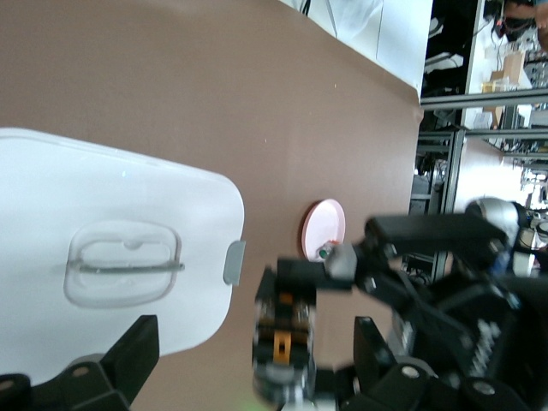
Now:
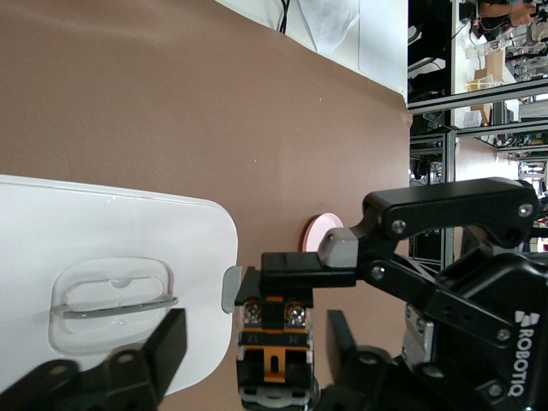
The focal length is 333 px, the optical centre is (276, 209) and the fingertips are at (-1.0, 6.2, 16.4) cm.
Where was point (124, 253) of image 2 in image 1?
[137, 218]
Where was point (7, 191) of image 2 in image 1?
[35, 147]
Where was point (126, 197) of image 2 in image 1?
[143, 164]
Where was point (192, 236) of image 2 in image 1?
[201, 208]
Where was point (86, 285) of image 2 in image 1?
[100, 244]
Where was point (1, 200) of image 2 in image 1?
[29, 155]
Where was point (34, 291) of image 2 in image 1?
[54, 244]
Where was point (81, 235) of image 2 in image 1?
[99, 196]
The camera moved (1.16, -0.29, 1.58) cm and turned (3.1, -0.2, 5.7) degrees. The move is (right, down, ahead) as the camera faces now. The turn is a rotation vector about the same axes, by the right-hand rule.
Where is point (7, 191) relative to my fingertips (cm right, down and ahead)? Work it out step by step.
Match in image 1: (35, 147)
Lens distortion: small
With the camera's turn undone = (35, 147) rotated by (-3.1, 0.2, -5.7) degrees = (34, 189)
Disparity in x = 34 - 7 = 27 px
Pixels from centre = 34 - 276 = -242 px
Depth = (focal length · move right - pixels from centre · move ahead) / disparity = (333 · 1.16 - (-242) · 1.58) / 27 = (386.28 - (-382.36)) / 27 = 768.64 / 27 = 28.5 cm
Right of the camera ≈ -23.4 cm
Down from the camera ≈ -1.5 cm
From the fingertips = (right, down, depth) - fingertips = (-23.4, -1.5, 28.5) - (-1.0, 6.2, 16.4) = (-22.4, -7.7, 12.1) cm
Would the fingertips close on that exact spot? no
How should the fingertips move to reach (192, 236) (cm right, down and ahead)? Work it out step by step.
Match in image 1: (201, 208)
Lens distortion: small, but the shift is too small to rely on once the turn is undone
Estimated depth ≈ 41.5 cm
Right of the camera = (x - centre x) · depth / focal length = (192 - 276) · 41.5 / 333 = -10.5 cm
Down from the camera = (y - centre y) · depth / focal length = (236 - 209) · 41.5 / 333 = 3.4 cm
From the fingertips = (right, down, depth) - fingertips = (-10.5, 3.4, 41.5) - (-1.0, 6.2, 16.4) = (-9.5, -2.8, 25.1) cm
Would the fingertips close on that exact spot? no
